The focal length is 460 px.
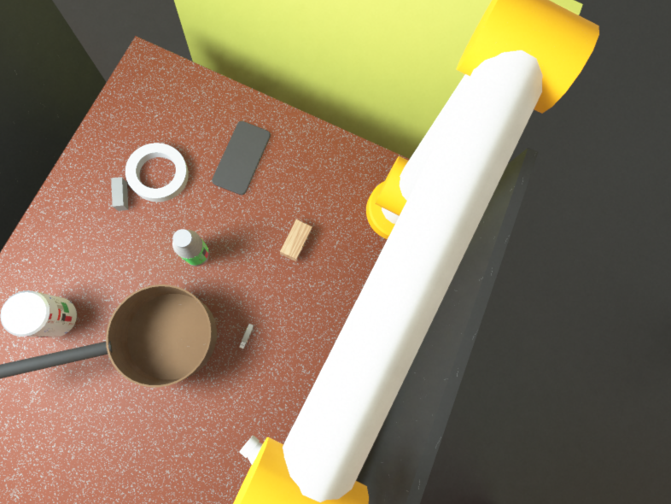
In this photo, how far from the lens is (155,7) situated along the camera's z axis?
1.957 metres

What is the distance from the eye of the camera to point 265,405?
854 millimetres

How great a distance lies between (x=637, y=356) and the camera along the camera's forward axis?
189.3 cm

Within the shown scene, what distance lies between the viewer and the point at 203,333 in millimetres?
863

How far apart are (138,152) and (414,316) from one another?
28.10 inches

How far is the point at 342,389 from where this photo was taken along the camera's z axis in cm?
40.5

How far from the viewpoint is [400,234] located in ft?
1.433

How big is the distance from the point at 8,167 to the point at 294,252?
75.0 centimetres

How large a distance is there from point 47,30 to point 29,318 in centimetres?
68.3

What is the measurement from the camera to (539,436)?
1779 millimetres

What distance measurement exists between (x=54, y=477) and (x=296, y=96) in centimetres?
101.9

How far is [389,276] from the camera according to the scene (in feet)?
1.387

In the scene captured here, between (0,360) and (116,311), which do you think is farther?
(0,360)

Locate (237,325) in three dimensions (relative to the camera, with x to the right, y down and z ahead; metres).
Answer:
(-0.188, 0.142, 0.877)

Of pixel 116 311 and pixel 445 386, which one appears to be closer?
pixel 445 386

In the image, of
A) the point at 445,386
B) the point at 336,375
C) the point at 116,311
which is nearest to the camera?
the point at 336,375

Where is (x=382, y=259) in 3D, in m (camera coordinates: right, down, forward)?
(0.045, 0.007, 0.442)

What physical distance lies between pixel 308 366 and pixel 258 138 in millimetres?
473

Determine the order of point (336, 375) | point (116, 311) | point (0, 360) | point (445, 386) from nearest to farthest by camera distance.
point (336, 375), point (445, 386), point (116, 311), point (0, 360)

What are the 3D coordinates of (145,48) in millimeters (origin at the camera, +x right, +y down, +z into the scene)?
(-404, -433, 970)

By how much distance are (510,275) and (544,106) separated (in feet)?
5.003

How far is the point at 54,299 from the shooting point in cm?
77.9

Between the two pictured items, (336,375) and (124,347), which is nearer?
(336,375)
